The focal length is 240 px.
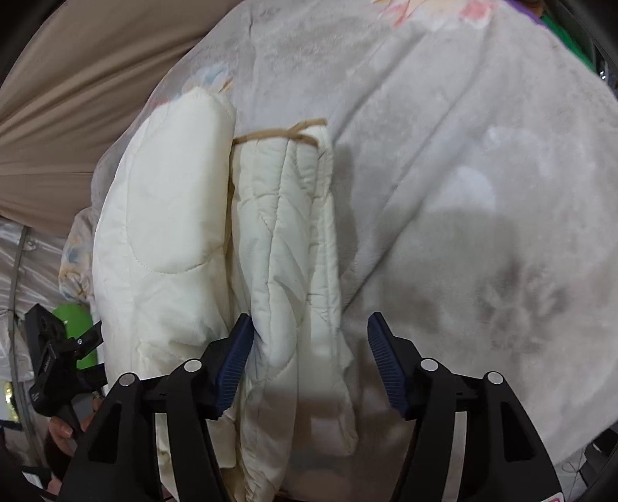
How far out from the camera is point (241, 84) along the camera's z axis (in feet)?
0.89

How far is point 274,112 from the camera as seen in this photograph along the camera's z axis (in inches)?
8.60

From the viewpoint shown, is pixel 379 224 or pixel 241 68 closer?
pixel 379 224

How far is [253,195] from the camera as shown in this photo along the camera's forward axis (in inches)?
4.08

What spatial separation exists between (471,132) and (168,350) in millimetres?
213

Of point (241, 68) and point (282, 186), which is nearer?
point (282, 186)

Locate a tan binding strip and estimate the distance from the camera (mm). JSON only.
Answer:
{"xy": [278, 133], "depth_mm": 108}

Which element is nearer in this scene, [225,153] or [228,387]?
[228,387]

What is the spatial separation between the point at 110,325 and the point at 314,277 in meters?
0.13

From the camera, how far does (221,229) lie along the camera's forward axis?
99 millimetres

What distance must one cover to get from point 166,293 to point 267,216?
0.185ft

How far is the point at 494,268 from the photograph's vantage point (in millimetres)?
103

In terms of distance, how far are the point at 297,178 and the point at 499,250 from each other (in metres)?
0.12

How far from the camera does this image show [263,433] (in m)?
0.09

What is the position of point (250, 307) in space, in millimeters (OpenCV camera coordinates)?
(-26, 22, 101)

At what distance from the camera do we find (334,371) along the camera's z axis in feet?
0.35

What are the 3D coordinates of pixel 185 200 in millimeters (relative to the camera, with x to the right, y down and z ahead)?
(-53, -25, 90)

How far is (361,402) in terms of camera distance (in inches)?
5.00
